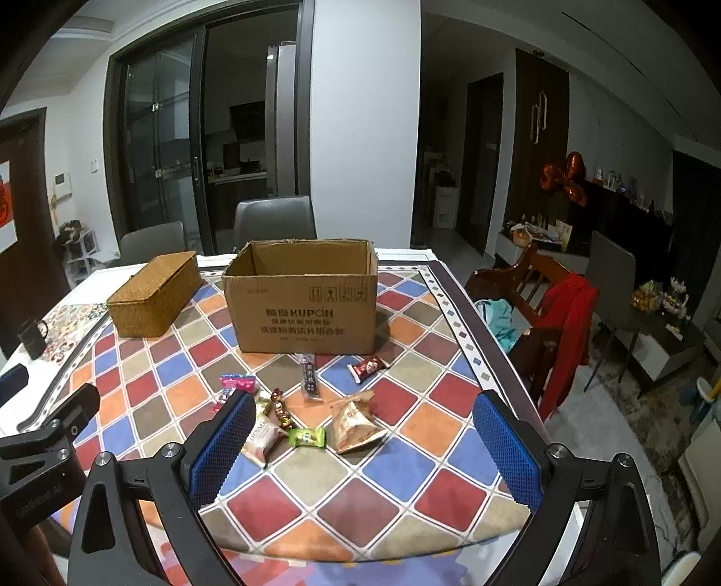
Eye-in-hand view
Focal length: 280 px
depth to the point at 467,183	3.15m.
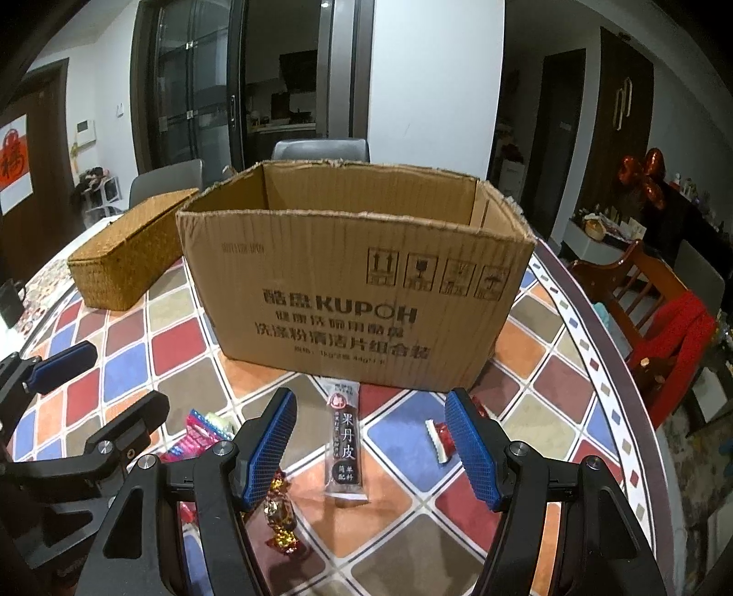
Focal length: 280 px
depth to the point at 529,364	0.26m.
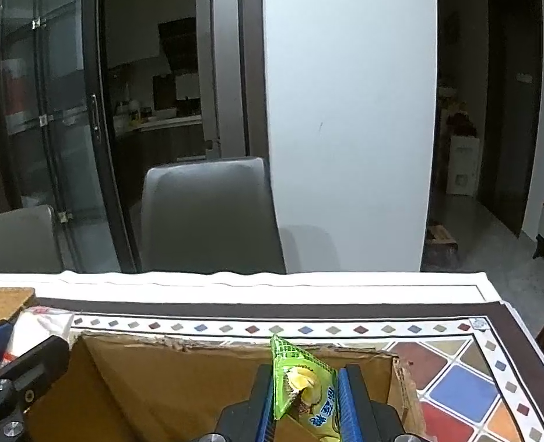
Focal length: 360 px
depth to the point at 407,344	0.41m.
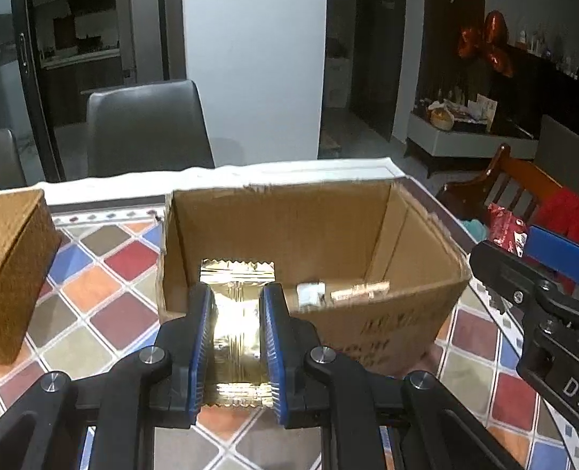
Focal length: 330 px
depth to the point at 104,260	0.42m.
